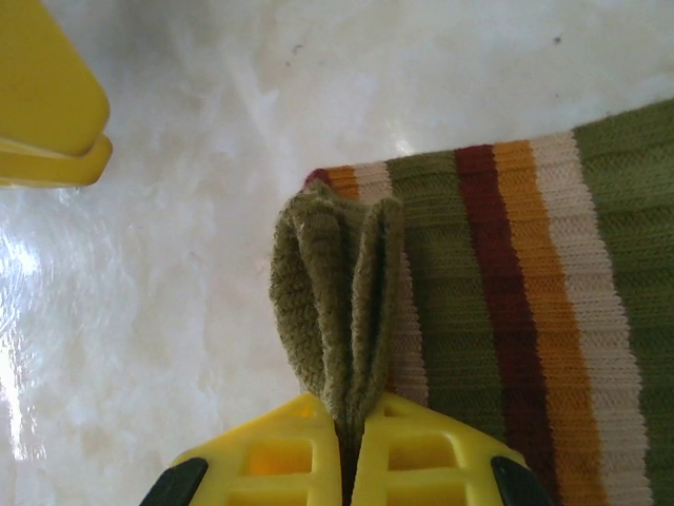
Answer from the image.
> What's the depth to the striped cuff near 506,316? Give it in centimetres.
11
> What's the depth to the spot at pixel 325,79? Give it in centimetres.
14
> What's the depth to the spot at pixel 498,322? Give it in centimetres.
11
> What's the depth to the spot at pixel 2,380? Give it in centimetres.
17
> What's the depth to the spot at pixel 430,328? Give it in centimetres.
11
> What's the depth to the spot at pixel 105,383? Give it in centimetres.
15
